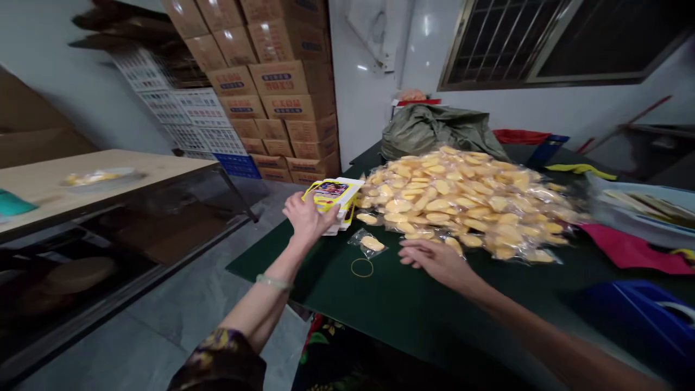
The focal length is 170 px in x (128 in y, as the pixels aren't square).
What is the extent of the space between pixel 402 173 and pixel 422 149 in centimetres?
24.4

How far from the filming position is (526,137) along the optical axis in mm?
1647

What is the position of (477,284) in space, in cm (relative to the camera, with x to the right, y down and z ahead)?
(16.6, 15.3, 21.7)

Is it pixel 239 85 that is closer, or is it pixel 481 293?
pixel 481 293

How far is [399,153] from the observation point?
83.3cm

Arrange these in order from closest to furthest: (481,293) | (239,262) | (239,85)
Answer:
1. (481,293)
2. (239,262)
3. (239,85)

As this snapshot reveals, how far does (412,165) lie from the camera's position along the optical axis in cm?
61.7

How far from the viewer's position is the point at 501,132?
162.4cm

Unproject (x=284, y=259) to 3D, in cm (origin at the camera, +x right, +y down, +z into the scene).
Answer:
(-10.2, 14.5, 28.3)

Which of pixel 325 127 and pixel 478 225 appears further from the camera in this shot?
pixel 325 127

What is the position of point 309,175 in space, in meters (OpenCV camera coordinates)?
(-0.435, -0.280, 2.017)

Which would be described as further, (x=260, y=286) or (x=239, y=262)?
(x=239, y=262)

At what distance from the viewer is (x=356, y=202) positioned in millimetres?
585

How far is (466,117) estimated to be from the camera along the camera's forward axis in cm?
76.1

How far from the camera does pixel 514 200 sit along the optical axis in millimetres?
477

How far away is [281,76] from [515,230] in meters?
1.788

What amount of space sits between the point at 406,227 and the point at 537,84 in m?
2.512

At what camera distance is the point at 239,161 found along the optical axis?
2.519 meters

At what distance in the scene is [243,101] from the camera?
158.1 cm

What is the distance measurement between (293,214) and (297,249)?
0.287ft

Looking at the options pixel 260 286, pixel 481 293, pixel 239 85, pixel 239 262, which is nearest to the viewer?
pixel 481 293

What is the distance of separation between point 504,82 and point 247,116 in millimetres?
2564

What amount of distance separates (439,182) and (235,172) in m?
3.042
